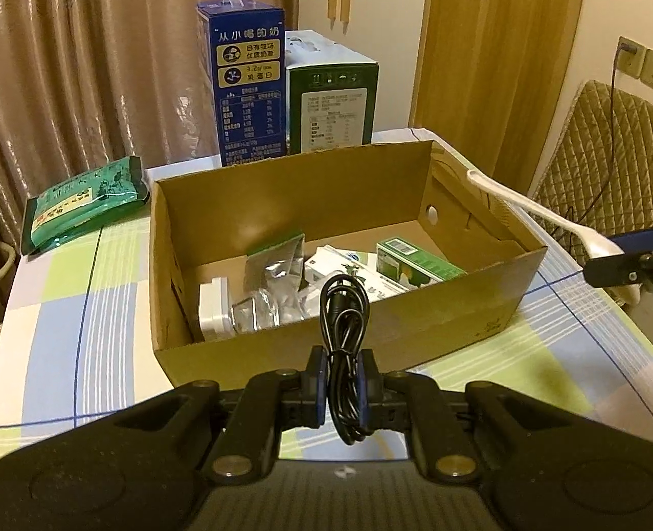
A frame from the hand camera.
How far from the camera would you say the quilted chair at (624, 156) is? 660 millimetres.
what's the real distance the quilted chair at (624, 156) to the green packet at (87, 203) 1065 millimetres.
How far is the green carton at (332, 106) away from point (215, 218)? 213 millimetres.
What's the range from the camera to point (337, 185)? 440 millimetres.
